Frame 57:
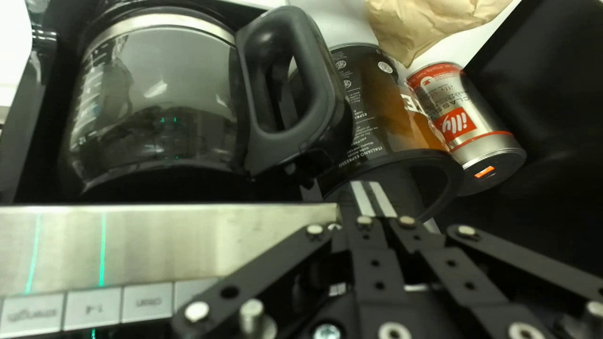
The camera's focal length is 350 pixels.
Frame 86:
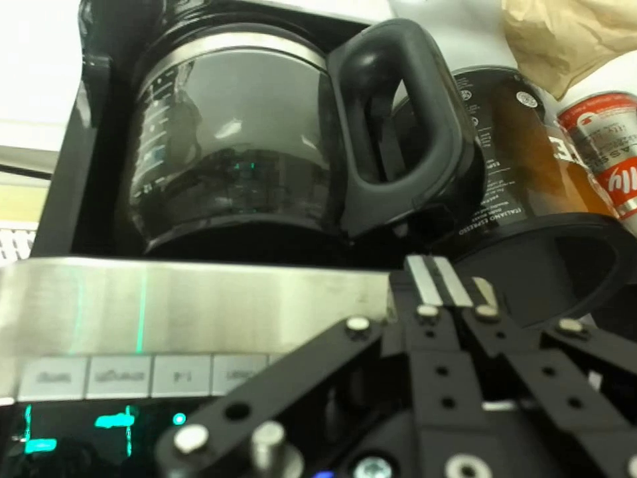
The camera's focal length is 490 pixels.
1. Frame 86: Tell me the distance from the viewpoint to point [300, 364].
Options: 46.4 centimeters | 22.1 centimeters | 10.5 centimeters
10.5 centimeters
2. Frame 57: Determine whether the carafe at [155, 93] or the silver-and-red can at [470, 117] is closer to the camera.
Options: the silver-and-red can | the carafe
the carafe
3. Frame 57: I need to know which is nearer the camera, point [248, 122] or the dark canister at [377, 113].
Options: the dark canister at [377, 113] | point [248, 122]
point [248, 122]
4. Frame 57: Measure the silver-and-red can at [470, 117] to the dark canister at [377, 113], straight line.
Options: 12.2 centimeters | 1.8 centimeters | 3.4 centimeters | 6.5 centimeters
12.2 centimeters
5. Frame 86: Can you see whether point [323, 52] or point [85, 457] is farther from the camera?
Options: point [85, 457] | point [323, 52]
point [323, 52]
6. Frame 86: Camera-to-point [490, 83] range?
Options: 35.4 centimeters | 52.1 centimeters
35.4 centimeters
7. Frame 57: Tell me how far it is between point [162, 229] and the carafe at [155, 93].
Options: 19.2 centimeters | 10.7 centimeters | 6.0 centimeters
10.7 centimeters
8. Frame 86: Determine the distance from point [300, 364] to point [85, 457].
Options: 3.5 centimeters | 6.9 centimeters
6.9 centimeters
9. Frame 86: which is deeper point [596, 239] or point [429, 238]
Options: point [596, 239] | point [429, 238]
point [596, 239]
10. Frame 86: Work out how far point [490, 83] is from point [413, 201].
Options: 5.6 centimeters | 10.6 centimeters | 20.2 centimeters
20.2 centimeters
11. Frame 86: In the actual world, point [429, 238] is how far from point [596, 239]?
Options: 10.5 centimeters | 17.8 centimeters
17.8 centimeters
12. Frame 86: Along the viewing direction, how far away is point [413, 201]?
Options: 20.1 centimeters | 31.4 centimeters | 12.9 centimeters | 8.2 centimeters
20.1 centimeters
